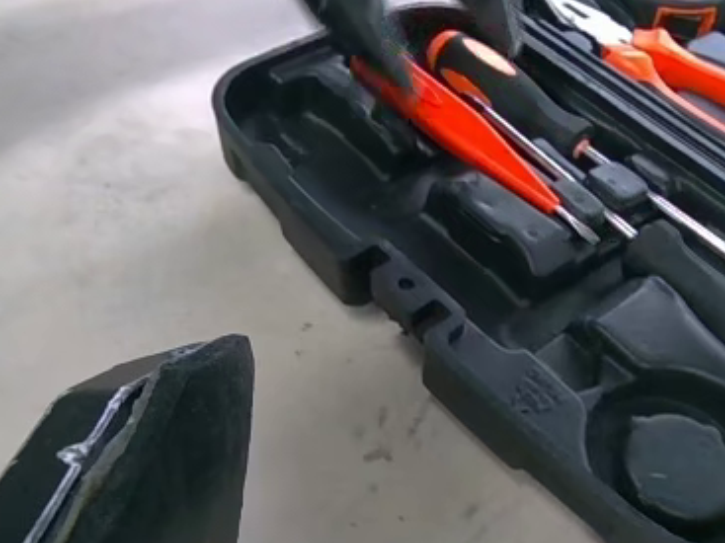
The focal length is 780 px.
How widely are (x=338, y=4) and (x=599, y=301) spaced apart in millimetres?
131

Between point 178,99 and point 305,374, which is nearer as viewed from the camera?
point 305,374

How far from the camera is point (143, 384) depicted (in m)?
0.08

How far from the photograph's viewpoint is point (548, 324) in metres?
0.25

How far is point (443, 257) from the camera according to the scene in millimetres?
265

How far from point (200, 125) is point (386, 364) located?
0.431 ft

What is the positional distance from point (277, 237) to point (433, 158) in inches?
2.63

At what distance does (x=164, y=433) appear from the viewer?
7.4cm

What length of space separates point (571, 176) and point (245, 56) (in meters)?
0.15

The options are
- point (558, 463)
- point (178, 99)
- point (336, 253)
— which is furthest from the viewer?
point (178, 99)

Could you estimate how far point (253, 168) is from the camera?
27.0 centimetres

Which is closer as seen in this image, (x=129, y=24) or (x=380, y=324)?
(x=380, y=324)

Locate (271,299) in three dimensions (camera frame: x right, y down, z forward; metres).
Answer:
(-0.029, 0.009, 0.258)

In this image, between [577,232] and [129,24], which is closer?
[577,232]

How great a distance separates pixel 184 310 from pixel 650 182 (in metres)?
0.17

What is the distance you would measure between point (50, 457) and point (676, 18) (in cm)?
36.0

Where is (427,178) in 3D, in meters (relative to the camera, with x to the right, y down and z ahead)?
(0.024, -0.034, 0.290)

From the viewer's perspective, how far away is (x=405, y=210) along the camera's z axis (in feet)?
0.91

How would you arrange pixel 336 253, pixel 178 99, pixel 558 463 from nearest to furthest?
pixel 558 463
pixel 336 253
pixel 178 99

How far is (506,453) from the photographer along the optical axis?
21.9 centimetres

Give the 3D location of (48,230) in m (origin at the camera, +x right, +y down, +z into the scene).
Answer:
(-0.106, -0.014, 0.272)

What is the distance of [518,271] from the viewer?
256 mm

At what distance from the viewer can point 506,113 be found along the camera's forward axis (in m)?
0.31
